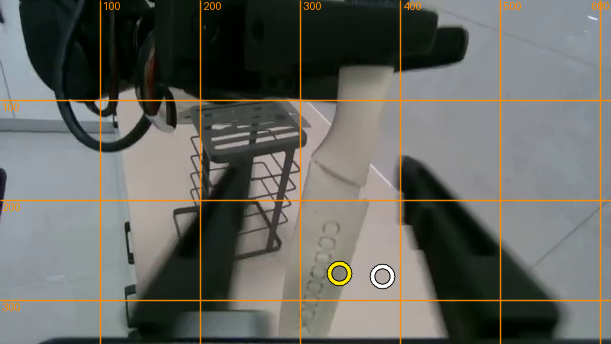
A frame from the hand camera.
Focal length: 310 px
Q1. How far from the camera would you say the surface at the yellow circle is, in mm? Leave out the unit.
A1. 125

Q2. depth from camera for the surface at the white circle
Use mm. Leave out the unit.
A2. 497

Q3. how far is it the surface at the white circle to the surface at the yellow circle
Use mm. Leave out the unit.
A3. 408

